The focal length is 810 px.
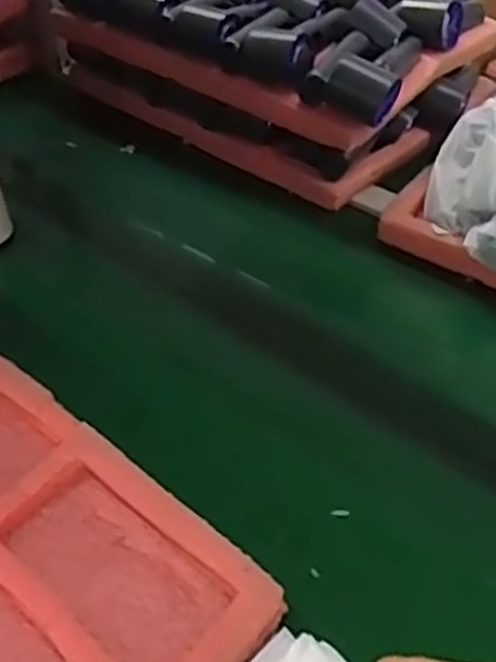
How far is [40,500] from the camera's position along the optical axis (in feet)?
1.710

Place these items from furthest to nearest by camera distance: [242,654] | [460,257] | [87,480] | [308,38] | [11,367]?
1. [308,38]
2. [460,257]
3. [11,367]
4. [87,480]
5. [242,654]

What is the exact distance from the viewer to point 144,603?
480mm

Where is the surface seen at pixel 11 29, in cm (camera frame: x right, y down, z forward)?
(-32.2, -40.9, 103.9)

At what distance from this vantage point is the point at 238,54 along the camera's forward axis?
815mm

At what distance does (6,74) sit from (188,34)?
35.1cm

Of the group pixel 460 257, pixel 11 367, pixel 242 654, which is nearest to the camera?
pixel 242 654

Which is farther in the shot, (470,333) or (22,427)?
(470,333)

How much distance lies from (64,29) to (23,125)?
0.549ft

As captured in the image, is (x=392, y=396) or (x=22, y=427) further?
(x=392, y=396)

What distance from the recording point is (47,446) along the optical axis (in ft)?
1.819

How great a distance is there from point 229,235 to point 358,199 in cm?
20.7

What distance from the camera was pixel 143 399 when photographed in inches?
26.61

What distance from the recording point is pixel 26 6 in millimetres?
1022

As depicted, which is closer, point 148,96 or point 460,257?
point 460,257

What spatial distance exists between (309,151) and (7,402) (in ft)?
1.322

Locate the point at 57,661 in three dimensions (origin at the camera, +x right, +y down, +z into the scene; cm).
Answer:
(-10.2, 17.5, 44.9)

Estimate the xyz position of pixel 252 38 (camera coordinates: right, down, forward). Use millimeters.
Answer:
(6, -299, 796)

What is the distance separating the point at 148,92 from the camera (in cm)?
94.6

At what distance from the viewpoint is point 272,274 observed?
955 mm

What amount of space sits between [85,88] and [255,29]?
1.065 ft

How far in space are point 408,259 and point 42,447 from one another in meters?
0.408

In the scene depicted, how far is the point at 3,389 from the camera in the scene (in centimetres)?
59.8
